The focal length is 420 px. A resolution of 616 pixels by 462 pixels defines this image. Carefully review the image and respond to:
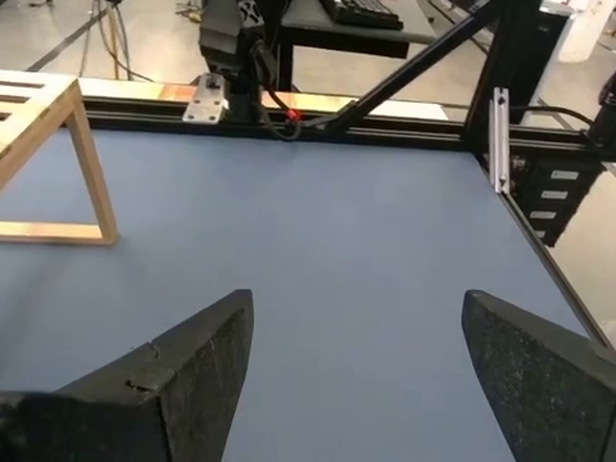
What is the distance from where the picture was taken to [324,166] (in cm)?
58.4

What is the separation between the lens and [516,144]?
654 millimetres

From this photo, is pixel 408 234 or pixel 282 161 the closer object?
pixel 408 234

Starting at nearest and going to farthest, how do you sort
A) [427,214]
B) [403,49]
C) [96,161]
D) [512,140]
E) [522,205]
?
[96,161]
[427,214]
[512,140]
[522,205]
[403,49]

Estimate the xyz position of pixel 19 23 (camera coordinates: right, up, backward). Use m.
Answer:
(-2.270, 1.636, -3.339)

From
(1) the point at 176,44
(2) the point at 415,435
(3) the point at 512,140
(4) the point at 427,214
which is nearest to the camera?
(2) the point at 415,435

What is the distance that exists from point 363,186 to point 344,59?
273.7cm

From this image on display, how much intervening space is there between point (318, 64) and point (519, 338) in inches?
120.73

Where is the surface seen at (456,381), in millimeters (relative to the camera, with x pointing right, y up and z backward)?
(126, -128, -345)

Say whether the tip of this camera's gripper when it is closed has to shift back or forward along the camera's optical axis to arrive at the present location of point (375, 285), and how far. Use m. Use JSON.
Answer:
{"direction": "forward", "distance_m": 0.312}

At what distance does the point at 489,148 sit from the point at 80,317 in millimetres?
587

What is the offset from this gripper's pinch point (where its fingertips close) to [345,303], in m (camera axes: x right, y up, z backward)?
(0.023, -0.050, -0.291)

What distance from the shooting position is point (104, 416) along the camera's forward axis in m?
0.05

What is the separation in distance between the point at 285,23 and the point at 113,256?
2.317ft

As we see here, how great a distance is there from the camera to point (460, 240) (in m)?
0.49

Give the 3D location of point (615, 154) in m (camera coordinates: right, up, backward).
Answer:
(0.515, 0.128, -0.674)

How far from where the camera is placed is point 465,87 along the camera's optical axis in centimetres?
299.2

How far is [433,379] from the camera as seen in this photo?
346 mm

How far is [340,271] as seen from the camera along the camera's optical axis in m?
0.43

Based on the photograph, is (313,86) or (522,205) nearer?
(522,205)

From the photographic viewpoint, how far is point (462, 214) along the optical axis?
52.6 centimetres

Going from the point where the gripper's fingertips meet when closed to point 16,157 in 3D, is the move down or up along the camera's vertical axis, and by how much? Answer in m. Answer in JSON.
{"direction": "up", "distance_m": 0.066}

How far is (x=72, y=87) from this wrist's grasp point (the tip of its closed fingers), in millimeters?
327

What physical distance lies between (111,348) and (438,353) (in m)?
0.28

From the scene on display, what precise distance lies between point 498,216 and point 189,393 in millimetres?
536

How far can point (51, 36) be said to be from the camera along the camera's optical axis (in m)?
3.21

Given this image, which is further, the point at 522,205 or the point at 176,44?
the point at 176,44
